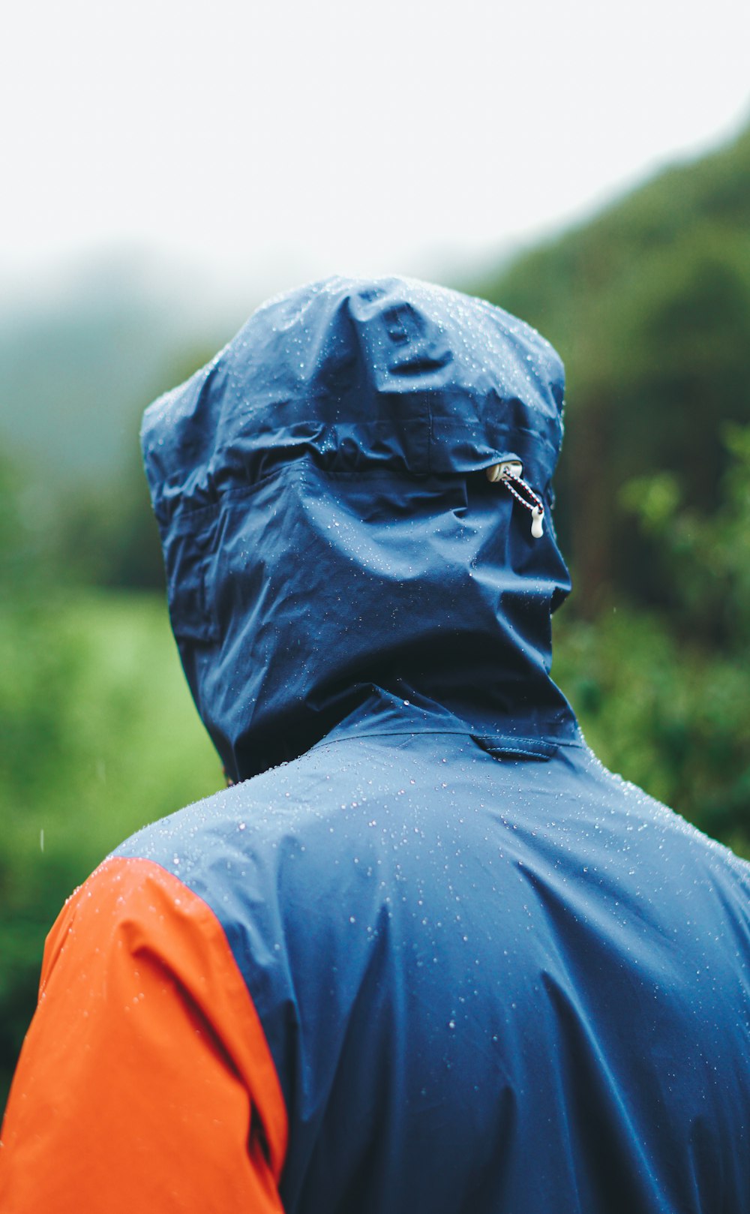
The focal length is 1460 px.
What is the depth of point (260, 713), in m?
0.87
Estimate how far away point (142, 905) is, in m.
0.70
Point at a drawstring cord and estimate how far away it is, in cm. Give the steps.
Position in the image: (518, 491)
Endpoints: (500, 464), (543, 533)
Span in the image = sqrt((543 - 500)^2 + (533 - 464)^2) = 81 px
Real span: about 5.0 cm
Distance from the camera = focal length * real span / span in the image = 1460 * 5.0 / 81 = 90.1 cm
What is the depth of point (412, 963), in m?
0.73
